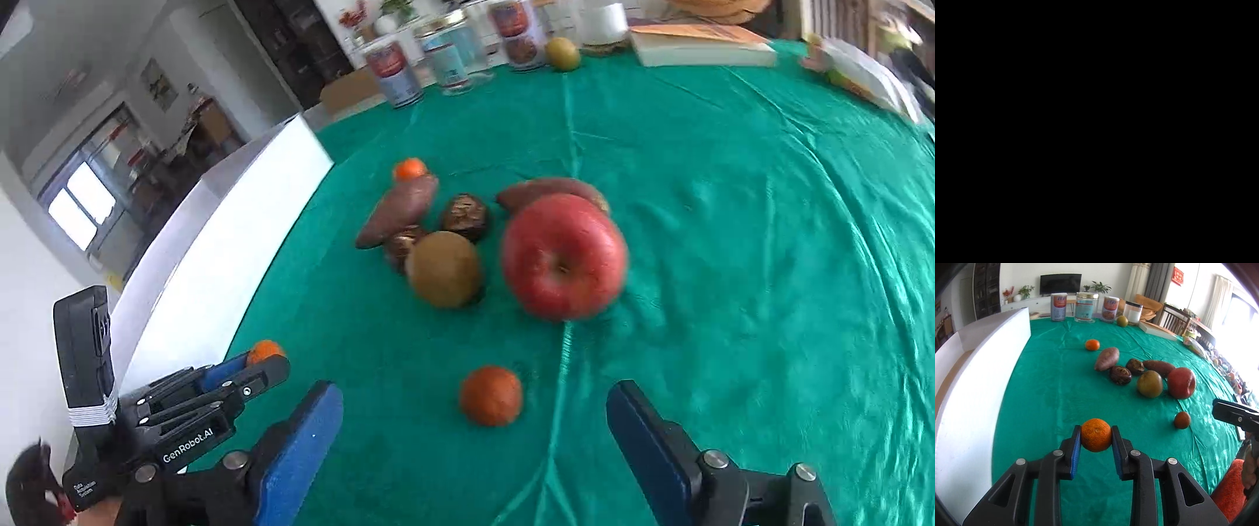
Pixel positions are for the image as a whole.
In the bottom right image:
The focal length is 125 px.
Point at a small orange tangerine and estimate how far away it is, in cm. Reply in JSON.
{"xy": [1096, 435], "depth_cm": 11.1}
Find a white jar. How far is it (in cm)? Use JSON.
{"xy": [1132, 312], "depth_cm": 45.2}
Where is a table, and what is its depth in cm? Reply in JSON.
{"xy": [1056, 384], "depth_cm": 20.9}
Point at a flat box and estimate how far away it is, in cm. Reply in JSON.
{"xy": [1158, 330], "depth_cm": 47.0}
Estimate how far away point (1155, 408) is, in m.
0.206
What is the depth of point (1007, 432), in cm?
14.1
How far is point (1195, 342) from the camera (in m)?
0.481
